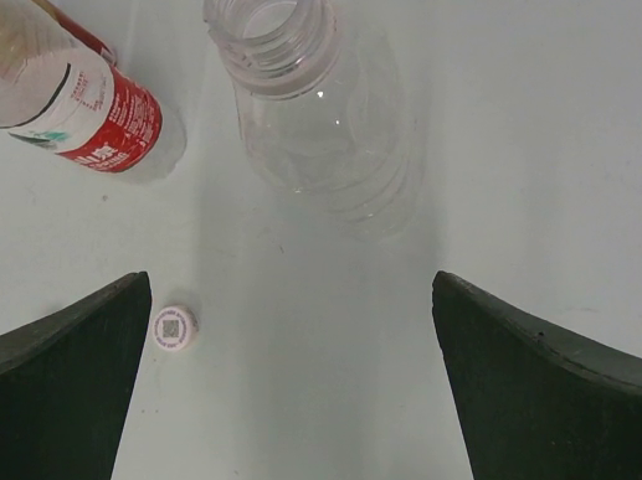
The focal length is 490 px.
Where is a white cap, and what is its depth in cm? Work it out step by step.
Pixel: (173, 325)
Edges: (158, 345), (190, 312)
Span in the image = sqrt((190 - 158)**2 + (345 - 312)**2) = 46 px
True span ~ 3.0 cm
Distance = focal length * true span / span in the image = 490 * 3.0 / 46 = 32.0 cm
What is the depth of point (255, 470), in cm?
29.4
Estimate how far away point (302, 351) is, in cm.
29.7
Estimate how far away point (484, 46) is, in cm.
29.6
